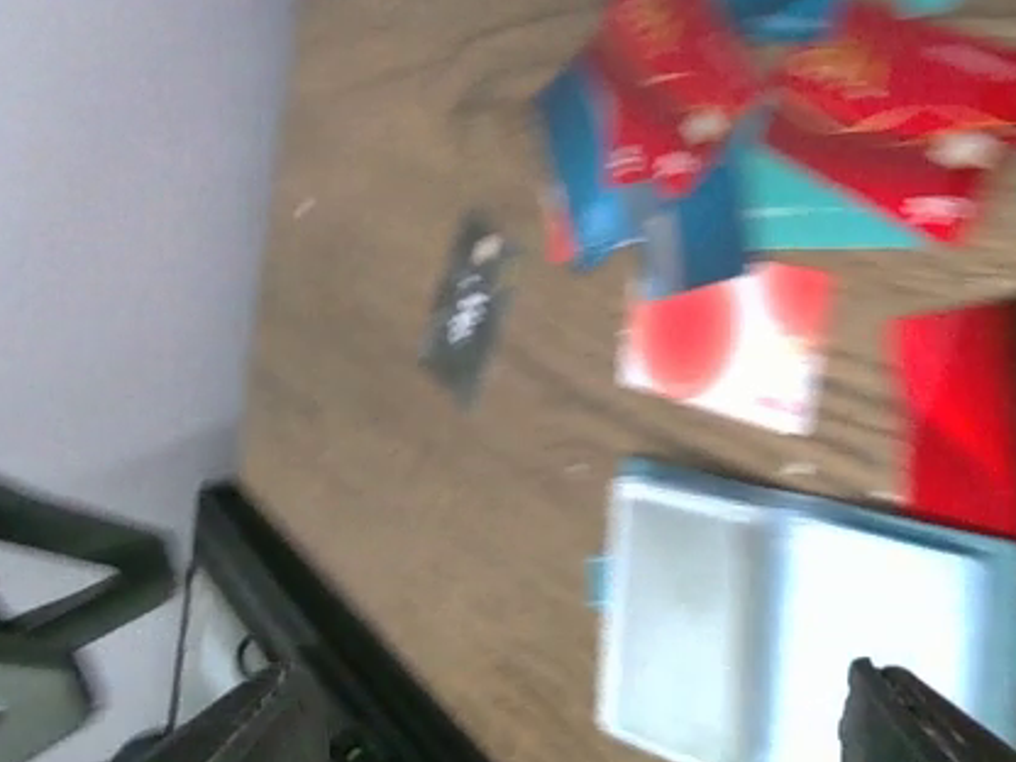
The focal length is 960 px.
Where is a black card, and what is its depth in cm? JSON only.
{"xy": [472, 286], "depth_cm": 45.1}
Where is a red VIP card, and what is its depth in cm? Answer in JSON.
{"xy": [990, 462], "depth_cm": 26.0}
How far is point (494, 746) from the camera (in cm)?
44.2
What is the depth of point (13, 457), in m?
0.653
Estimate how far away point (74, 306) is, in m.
0.642
